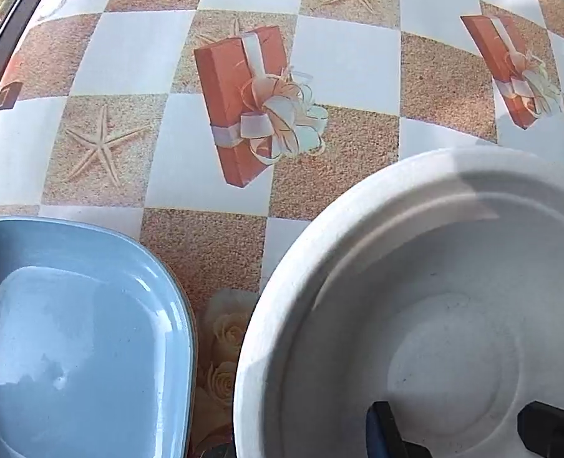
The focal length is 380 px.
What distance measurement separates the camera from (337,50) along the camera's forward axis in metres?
0.238

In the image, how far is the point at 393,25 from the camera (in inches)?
9.66

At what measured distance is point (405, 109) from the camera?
230 millimetres

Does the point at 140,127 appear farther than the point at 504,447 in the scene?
Yes

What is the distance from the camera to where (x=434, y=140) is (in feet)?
0.742

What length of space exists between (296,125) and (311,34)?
7.5cm

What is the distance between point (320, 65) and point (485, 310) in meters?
0.185

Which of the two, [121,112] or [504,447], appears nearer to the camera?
[504,447]

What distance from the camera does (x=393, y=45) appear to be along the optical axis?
241mm

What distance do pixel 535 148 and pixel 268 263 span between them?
0.672 ft

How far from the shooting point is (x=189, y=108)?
0.739 ft

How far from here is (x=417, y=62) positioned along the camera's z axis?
0.239 metres

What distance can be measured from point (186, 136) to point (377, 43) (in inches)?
5.53

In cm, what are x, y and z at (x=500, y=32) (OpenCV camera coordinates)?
(16.9, -17.5, 25.2)

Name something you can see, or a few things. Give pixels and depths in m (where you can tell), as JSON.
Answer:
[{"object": "table", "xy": [345, 55], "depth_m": 0.237}, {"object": "blue square plate", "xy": [64, 361]}, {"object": "white paper plate", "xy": [457, 330], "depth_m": 0.114}]

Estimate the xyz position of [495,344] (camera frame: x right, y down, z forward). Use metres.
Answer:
(0.072, 0.036, 0.112)

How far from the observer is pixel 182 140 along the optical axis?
0.221m

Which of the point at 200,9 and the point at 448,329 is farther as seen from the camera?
the point at 200,9
